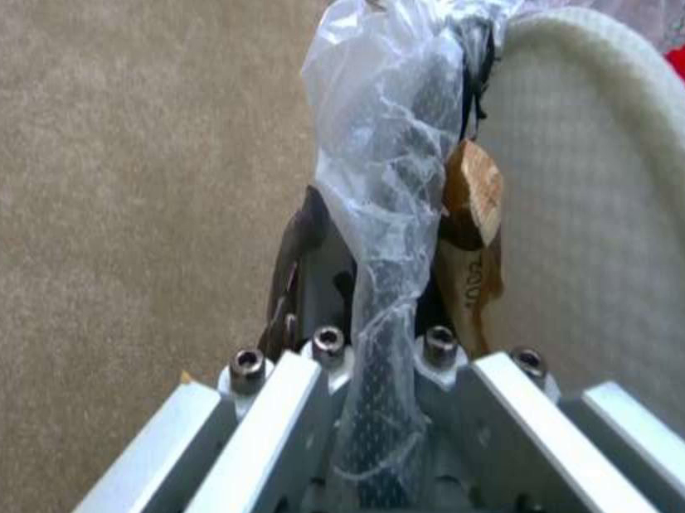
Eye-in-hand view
Need depth of pixel 162,0 from the camera. Tell me briefly. Answer: It's about 67.7 cm away.
how far is pixel 21,481 from pixel 132,212 in real life
Tell me briefly. Answer: Roughly 23.1 cm in a straight line.
For this photo, is pixel 21,481 or pixel 111,75 closer to the camera? Tell me briefly. Answer: Pixel 21,481 is the nearer one.
Depth to pixel 132,212, please. Tell me briefly. Answer: Its depth is about 45.7 cm.
Can you tell how far pixel 123,361 is from the camera? Tell me briefly. Answer: Roughly 37.5 cm.
Calculate the distance from pixel 123,361 to pixel 111,75. Tell me briefly. Answer: Estimated: 34.2 cm.
